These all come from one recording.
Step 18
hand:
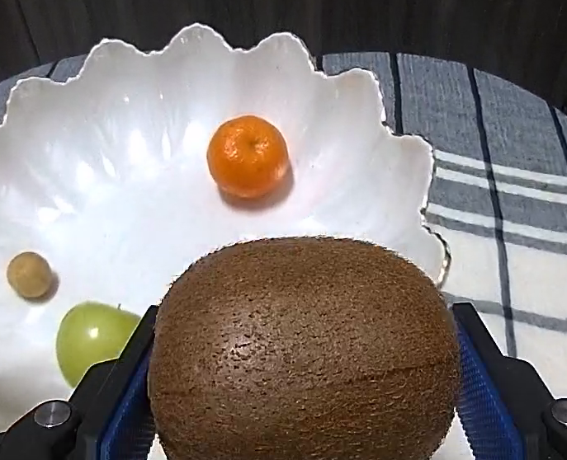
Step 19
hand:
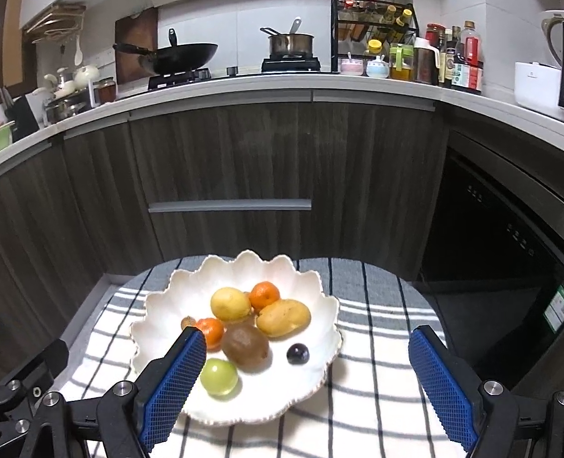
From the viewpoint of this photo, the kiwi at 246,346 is 33.2 centimeters away.
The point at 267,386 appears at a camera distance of 32.3 centimeters.
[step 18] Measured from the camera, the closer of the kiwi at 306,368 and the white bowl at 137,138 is the kiwi.
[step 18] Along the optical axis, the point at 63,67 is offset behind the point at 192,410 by 34.5 centimeters.
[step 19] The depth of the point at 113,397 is 6.4 centimeters.
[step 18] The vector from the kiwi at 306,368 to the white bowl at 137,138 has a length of 28.1 centimeters.
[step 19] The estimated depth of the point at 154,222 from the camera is 99.8 centimeters.
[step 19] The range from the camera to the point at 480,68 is 60.8 centimeters.
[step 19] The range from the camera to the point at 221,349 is 37.8 centimeters.
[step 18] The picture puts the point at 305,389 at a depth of 7.8 centimeters.
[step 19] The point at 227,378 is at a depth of 30.0 centimeters.
